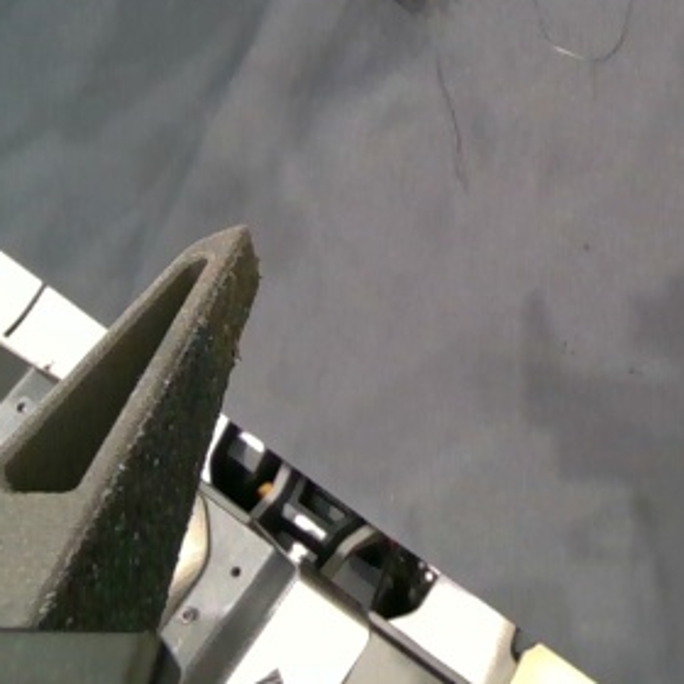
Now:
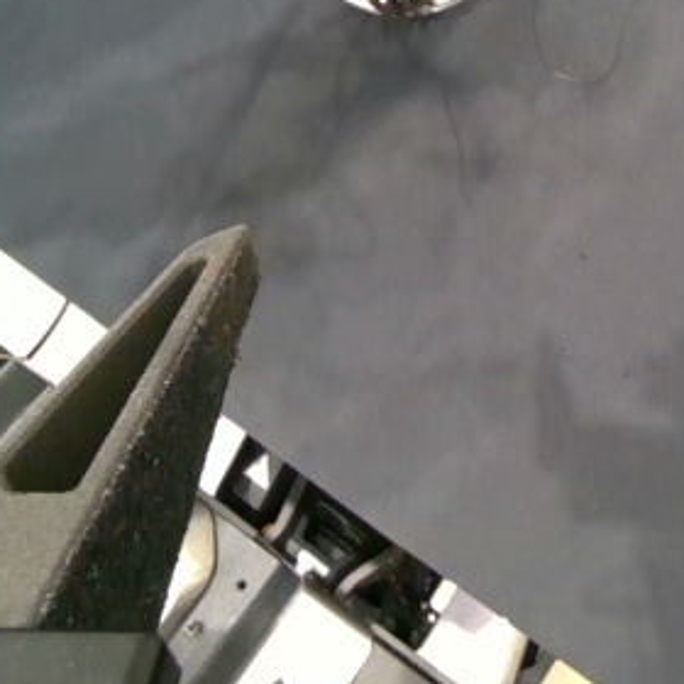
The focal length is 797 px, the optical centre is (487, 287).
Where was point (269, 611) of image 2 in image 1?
[265, 599]
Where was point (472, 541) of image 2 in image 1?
[470, 538]
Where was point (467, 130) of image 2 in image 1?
[464, 109]
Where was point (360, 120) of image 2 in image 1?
[349, 97]
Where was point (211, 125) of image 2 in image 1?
[191, 101]
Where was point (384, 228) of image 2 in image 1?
[377, 213]
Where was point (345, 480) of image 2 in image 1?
[340, 474]
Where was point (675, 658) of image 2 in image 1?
[678, 659]
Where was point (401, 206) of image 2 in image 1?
[394, 190]
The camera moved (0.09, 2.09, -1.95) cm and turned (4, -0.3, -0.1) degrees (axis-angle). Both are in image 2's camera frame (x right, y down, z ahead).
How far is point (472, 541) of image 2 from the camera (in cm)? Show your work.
In image 1: (470, 538)
Lens distortion: small
Without the rotation = (470, 538) rotated by (-4, 0.3, 0.1) degrees = (473, 601)
Disparity in y = 601 - 541 = 60 px
Pixels from centre = 601 - 287 = 314 px
Depth = (focal length * move down - pixels from centre * move ahead) / disparity = (797 * 2.09 - 314 * (-1.95)) / 60 = (1665.73 - (-612.3)) / 60 = 2278.03 / 60 = 38.0 cm
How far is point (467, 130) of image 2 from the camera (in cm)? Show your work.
In image 1: (464, 109)
Lens distortion: small
Without the rotation = (464, 109) rotated by (-4, 0.3, 0.1) degrees = (469, 167)
Disparity in y = 167 - 130 = 37 px
Pixels from centre = 167 - 287 = -120 px
Depth = (focal length * move down - pixels from centre * move ahead) / disparity = (797 * 2.09 - (-120) * (-1.95)) / 37 = (1665.73 - 234) / 37 = 1431.73 / 37 = 38.7 cm
